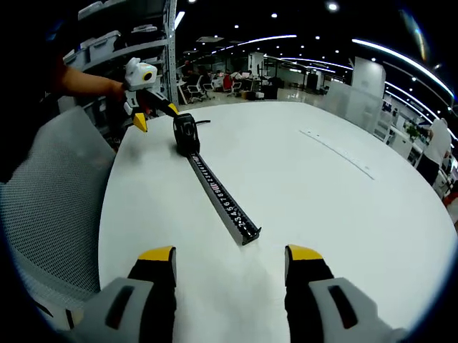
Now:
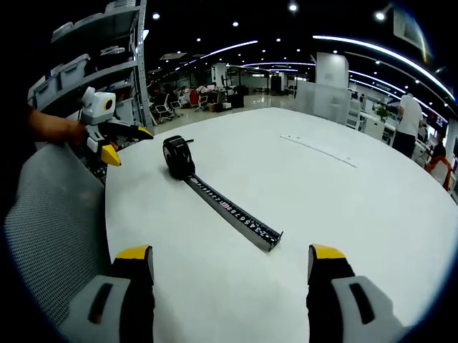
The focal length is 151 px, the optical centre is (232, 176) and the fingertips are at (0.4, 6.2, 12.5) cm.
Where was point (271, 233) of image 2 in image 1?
[249, 226]
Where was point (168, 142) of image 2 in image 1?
[177, 118]
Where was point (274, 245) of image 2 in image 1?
[249, 240]
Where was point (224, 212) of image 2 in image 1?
[211, 194]
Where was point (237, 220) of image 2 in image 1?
[221, 205]
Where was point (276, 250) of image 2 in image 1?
[252, 245]
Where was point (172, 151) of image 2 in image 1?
[178, 127]
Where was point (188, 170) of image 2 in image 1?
[192, 148]
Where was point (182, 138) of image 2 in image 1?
[191, 117]
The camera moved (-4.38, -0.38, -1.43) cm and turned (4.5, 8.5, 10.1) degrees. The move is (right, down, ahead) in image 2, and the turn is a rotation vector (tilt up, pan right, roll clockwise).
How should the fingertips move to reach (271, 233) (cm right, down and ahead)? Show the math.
In image 1: (249, 226)
Lens distortion: small
Without the rotation = (249, 226) rotated by (-4.5, -8.5, -10.1) degrees = (237, 237)
Shift in x = 237 − 271 = -34 px
Pixels from centre = 237 − 232 = 5 px
Depth = (focal length × move right − pixels from centre × move ahead) / shift = (151 × (-4.38) − 5 × (-1.43)) / (-34) = (-661.38 − (-7.15)) / (-34) = -654.23 / (-34) = 19.2 cm
Right of the camera ≈ 5.3 cm
Down from the camera ≈ 7.9 cm
From the fingertips = (right, down, depth) − fingertips = (5.3, 7.9, 19.2) − (0.4, 6.2, 12.5) = (4.9, 1.7, 6.7) cm
Between the fingers? no
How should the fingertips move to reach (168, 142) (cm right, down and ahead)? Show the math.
In image 1: (177, 118)
Lens distortion: too large to triangulate
Depth ≈ 29.9 cm
Right of the camera ≈ -13.8 cm
Down from the camera ≈ -7.3 cm
From the fingertips = (right, down, depth) − fingertips = (-13.8, -7.3, 29.9) − (0.4, 6.2, 12.5) = (-14.2, -13.5, 17.4) cm
Between the fingers? no
